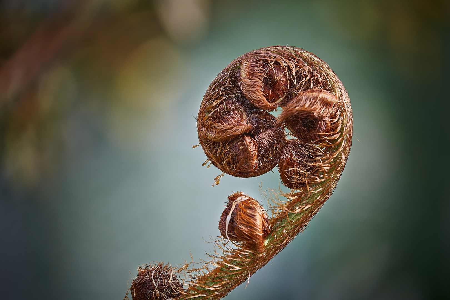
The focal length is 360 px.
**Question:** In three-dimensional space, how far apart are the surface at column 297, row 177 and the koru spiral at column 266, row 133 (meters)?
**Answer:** 0.014 m

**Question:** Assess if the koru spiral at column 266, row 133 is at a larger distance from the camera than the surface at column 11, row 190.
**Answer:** no

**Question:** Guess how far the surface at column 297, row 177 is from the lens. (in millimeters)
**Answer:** 95 mm

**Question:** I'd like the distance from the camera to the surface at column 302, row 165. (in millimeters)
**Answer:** 95 mm

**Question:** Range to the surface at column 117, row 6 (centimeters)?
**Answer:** 13.4 cm

